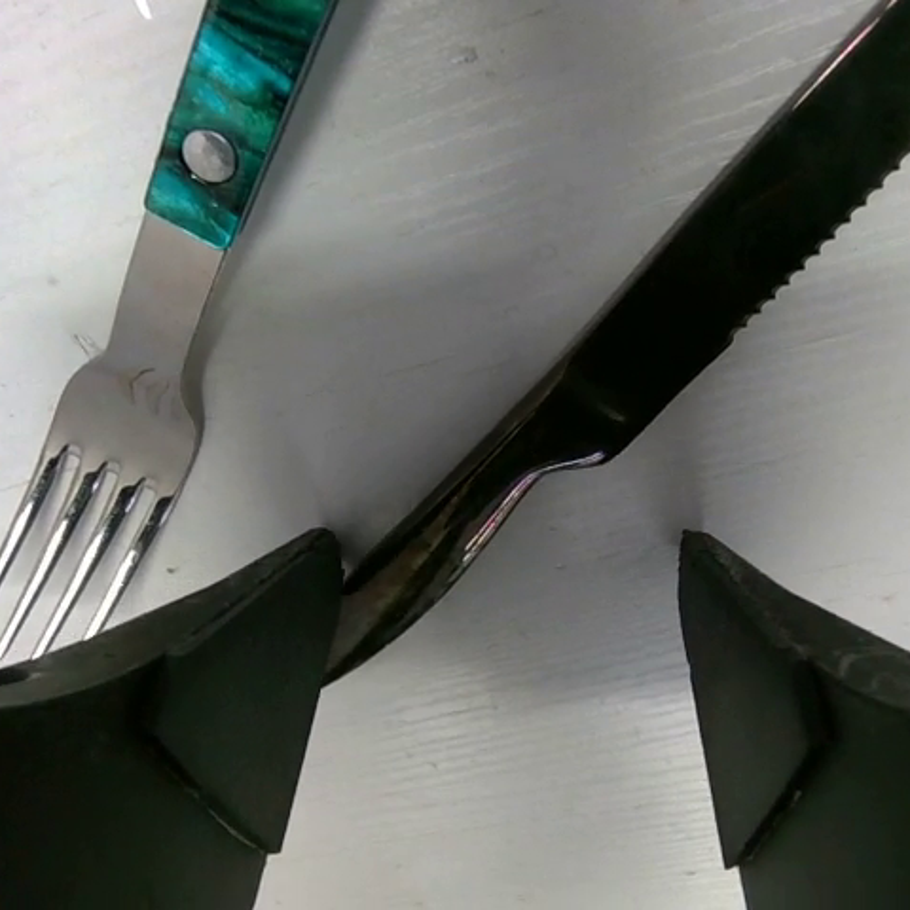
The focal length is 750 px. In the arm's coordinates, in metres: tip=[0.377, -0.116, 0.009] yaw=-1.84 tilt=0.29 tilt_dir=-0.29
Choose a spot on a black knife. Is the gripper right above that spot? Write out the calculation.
Black knife: at (903, 65)
Spot straight below the gripper: (506, 544)
Offset right in the image ≈ 0.055 m
Offset up in the image ≈ 0.087 m
Image right, in the arm's axes = (cos(yaw), sin(yaw)) = (cos(-1.84), sin(-1.84)) = (-0.266, -0.964)
Image up, in the arm's axes = (-sin(yaw), cos(yaw)) = (0.964, -0.266)
Move = offset right × image right + offset up × image up = 0.055 × (-0.266, -0.964) + 0.087 × (0.964, -0.266) = (0.069, -0.076) m
Goal = tip + move = (0.377, -0.116) + (0.069, -0.076) = (0.446, -0.192) m
Length of the move = √(0.069² + (-0.076)²) = 0.103 m
Lined up (within 0.02 m)? 0.103 ≥ 0.02, so no
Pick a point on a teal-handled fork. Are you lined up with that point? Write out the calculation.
Teal-handled fork: at (127, 427)
Spot straight below the gripper: (506, 544)
Offset right in the image ≈ -0.067 m
Offset up in the image ≈ 0.028 m
Image right, in the arm's axes = (cos(yaw), sin(yaw)) = (cos(-1.84), sin(-1.84)) = (-0.266, -0.964)
Image up, in the arm's axes = (-sin(yaw), cos(yaw)) = (0.964, -0.266)
Move = offset right × image right + offset up × image up = -0.067 × (-0.266, -0.964) + 0.028 × (0.964, -0.266) = (0.045, 0.057) m
Goal = tip + move = (0.377, -0.116) + (0.045, 0.057) = (0.422, -0.059) m
Length of the move = √(0.045² + 0.057²) = 0.073 m
Lined up (within 0.02 m)? 0.073 ≥ 0.02, so no
